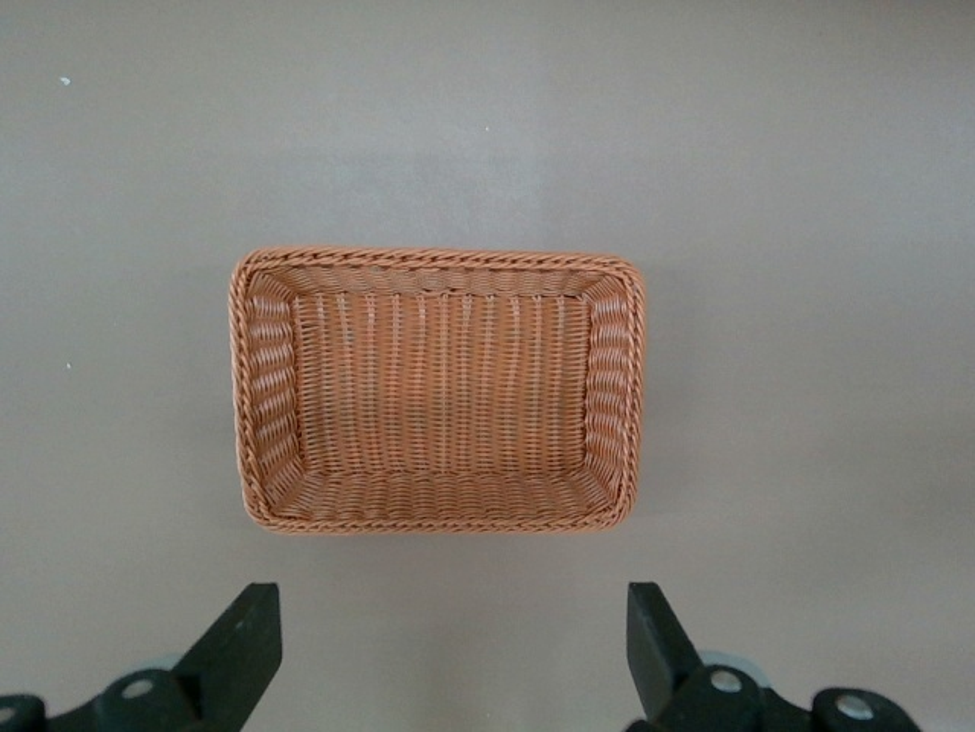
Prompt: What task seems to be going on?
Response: Possibly reaching for a container

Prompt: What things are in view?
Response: A woven basket, two dark gripper fingers and a few tiny white specks on a plain grey surface.

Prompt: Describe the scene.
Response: A rectangular, orange-brown woven container sits empty on a plain grey surface, seen from above. Two black gripper fingers reach in from the bottom corners of the photo. A few tiny white specks are scattered on the surface.

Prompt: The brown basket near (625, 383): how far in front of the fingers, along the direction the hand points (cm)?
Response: The approach depth from the fingertips to the brown basket near (625, 383) is about 35.5 centimetres.

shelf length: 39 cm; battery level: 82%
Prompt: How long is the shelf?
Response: 39 cm

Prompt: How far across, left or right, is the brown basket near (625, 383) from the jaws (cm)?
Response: The off-center distance of the brown basket near (625, 383) from the gripper centerline is 12.6 centimetres right.

